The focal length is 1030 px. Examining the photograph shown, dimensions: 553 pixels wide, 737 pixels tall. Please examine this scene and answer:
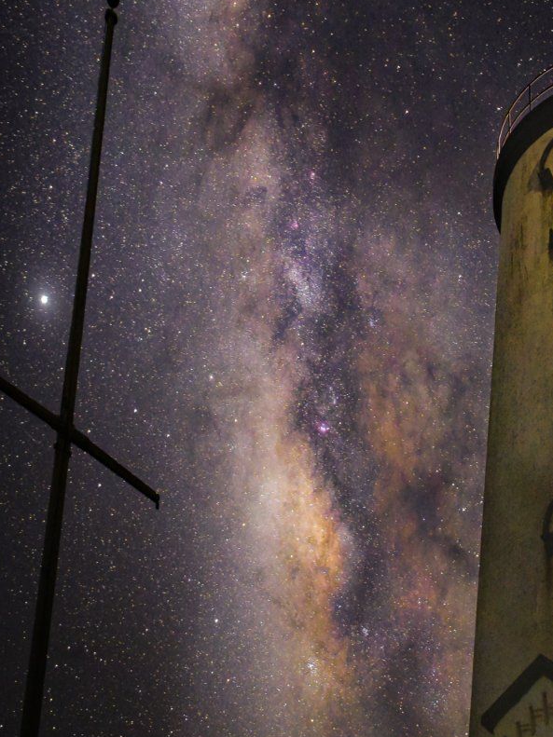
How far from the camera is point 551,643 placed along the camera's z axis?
15098 mm

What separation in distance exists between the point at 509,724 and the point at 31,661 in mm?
7476

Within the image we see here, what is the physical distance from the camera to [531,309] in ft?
60.5

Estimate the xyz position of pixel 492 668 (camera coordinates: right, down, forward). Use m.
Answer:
(3.38, 4.70, 15.89)

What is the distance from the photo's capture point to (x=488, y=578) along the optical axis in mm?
16947

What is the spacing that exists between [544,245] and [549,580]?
647cm

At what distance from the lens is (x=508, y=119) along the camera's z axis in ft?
71.5

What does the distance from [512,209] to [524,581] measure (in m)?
8.08

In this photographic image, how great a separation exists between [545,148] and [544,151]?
0.07 metres

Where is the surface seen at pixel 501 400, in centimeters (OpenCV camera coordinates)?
(407, 57, 1840)

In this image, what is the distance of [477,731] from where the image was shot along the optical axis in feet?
51.3

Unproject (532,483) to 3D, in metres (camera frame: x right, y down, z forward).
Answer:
(4.21, 1.89, 16.69)

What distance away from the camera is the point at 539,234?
19.1 m

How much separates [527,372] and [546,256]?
2.35m

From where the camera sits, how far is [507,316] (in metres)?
19.2

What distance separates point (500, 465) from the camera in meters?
17.7

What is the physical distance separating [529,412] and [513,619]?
3560mm

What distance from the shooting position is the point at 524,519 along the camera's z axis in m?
16.5
